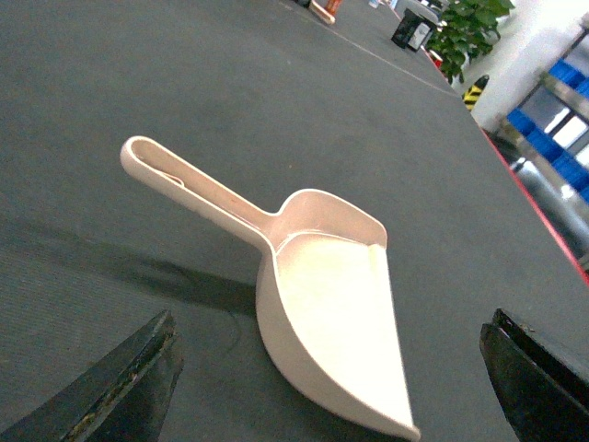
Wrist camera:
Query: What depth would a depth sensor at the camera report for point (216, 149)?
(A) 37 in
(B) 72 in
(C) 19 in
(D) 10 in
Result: C
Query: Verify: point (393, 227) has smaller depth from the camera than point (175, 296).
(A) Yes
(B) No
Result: B
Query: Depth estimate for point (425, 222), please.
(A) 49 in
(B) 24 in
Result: B
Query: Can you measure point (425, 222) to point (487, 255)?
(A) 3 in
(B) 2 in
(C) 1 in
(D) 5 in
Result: D
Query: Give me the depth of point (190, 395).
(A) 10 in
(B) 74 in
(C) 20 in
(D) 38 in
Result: A
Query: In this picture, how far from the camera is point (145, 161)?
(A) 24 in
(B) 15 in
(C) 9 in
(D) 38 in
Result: C
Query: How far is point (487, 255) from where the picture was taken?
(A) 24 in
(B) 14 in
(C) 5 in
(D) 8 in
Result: A
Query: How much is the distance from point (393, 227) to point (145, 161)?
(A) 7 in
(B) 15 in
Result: B
